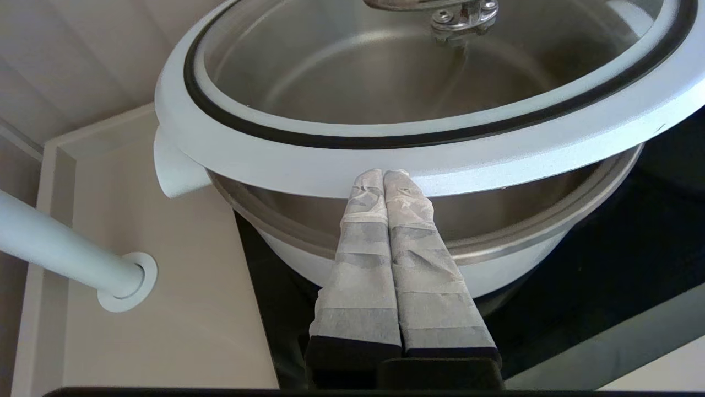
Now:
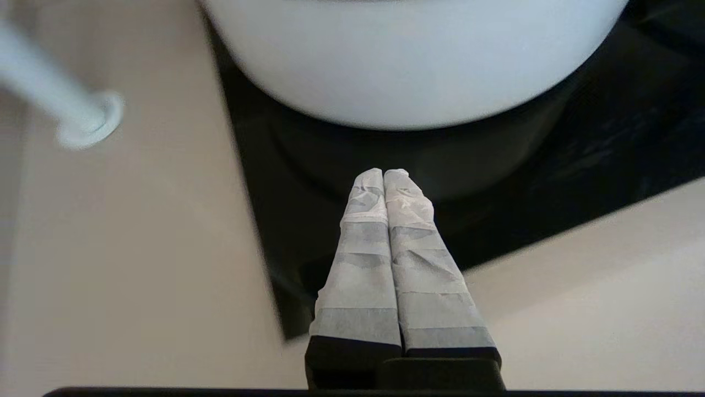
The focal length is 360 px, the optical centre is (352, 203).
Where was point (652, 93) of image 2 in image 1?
[614, 262]
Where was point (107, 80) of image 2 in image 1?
[140, 241]
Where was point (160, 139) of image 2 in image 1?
[192, 306]
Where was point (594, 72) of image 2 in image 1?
[564, 241]
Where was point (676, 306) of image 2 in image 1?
out of view
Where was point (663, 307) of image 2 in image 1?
out of view
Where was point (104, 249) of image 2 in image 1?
out of view
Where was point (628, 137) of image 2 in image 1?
[598, 306]
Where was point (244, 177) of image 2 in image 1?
[271, 347]
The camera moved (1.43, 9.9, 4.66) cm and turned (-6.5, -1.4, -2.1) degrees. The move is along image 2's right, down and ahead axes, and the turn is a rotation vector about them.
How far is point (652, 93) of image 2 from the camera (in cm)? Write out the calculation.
Match in image 1: (614, 262)
Lens distortion: small
With the camera's turn undone = (614, 262) rotated by (6.5, 1.4, 2.1) degrees = (622, 231)
Disparity in y = 231 − 93 = 138 px
Pixels from centre = 231 − 203 = 28 px
Depth = (focal length × move down − pixels from centre × move ahead) / disparity = (360 × 9.9 − 28 × 4.66) / 138 = (3564 − 130.48) / 138 = 3433.52 / 138 = 24.9 cm
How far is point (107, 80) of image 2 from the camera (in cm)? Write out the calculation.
Match in image 1: (140, 241)
Lens distortion: small
With the camera's turn undone = (140, 241) rotated by (6.5, 1.4, 2.1) degrees = (152, 192)
Disparity in y = 192 − 80 = 112 px
Pixels from centre = 192 − 203 = -11 px
Depth = (focal length × move down − pixels from centre × move ahead) / disparity = (360 × 9.9 − (-11) × 4.66) / 112 = (3564 − (-51.26)) / 112 = 3615.26 / 112 = 32.3 cm
